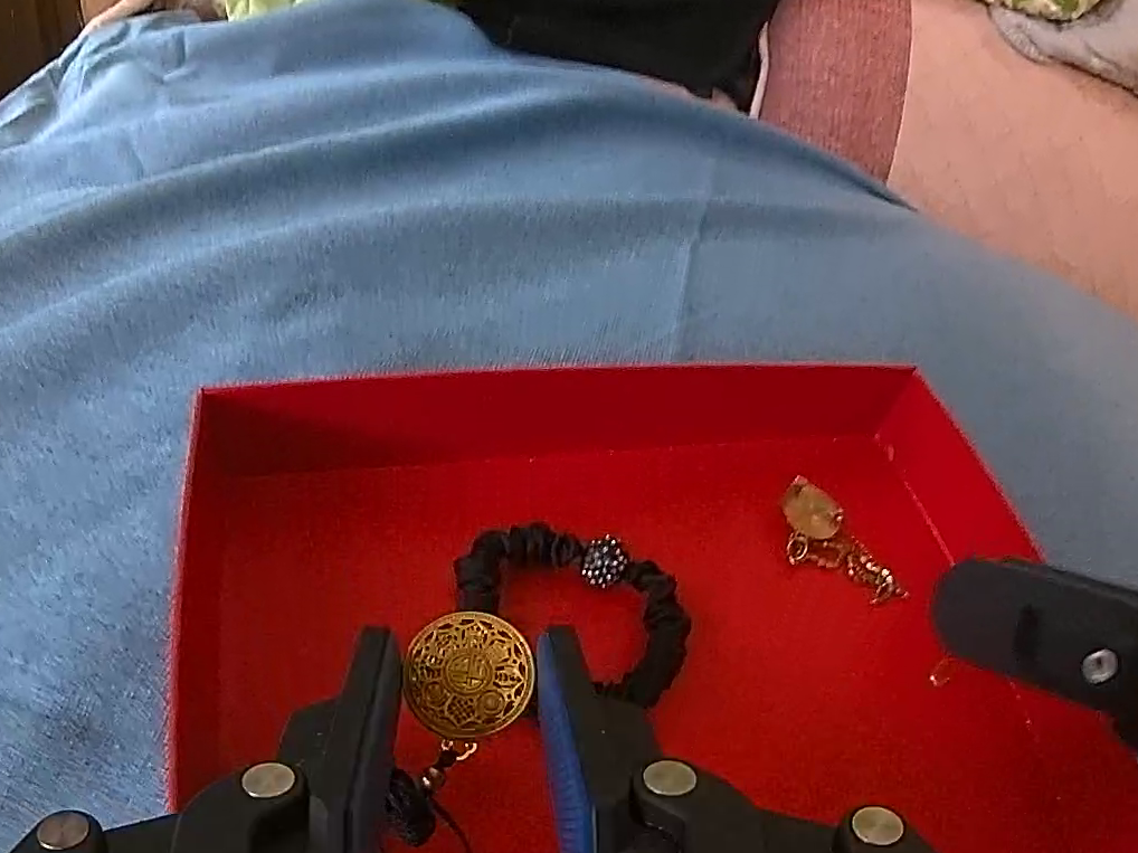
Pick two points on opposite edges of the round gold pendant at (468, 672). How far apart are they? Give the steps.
Real span ≈ 2.4 cm
Endpoints: (468, 612), (468, 740)
Apparent span = 740 - 612 = 128 px
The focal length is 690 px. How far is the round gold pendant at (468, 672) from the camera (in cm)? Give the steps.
Depth = focal length * real span / apparent span = 690 * 2.4 / 128 = 12.9 cm
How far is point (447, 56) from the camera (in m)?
0.404
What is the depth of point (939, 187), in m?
0.409
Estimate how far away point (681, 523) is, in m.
0.193
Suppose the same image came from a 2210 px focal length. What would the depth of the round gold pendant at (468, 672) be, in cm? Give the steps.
Depth = focal length * real span / apparent span = 2210 * 2.4 / 128 = 41.4 cm
